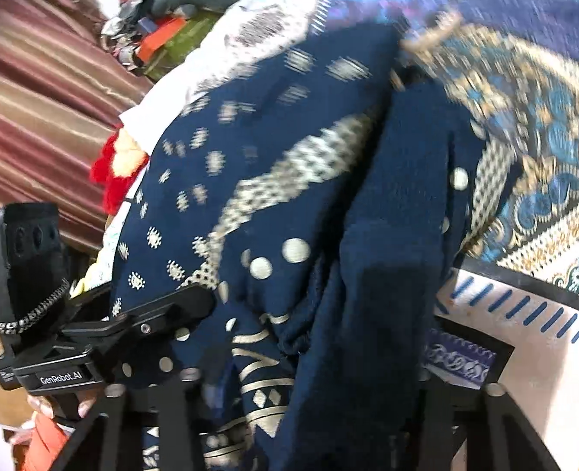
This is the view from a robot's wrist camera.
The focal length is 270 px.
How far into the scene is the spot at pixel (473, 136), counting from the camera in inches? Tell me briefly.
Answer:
Maybe 3 inches.
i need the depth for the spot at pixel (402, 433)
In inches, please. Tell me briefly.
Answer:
Estimated at 2 inches.
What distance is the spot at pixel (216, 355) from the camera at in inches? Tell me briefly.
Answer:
That's 4 inches.
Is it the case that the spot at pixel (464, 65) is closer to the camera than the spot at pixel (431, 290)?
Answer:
no
